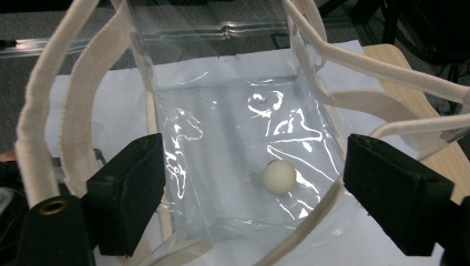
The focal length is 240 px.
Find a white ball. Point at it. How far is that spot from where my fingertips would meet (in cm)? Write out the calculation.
Where the fingertips would meet: pixel (253, 146), depth ~ 11.2 cm
White ball: pixel (279, 171), depth ~ 28.1 cm
Forward = object depth - fingertip depth = 28.1 - 11.2 = 16.9 cm
Right of the fingertips ~ 4.4 cm
Down from the fingertips ~ 3.8 cm
Total distance = sqrt(forward**2 + right**2 + down**2) = sqrt(16.9**2 + 4.4**2 + 3.8**2) = 17.9 cm
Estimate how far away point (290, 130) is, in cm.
33.1
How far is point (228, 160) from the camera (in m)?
0.31
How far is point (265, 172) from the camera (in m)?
0.29
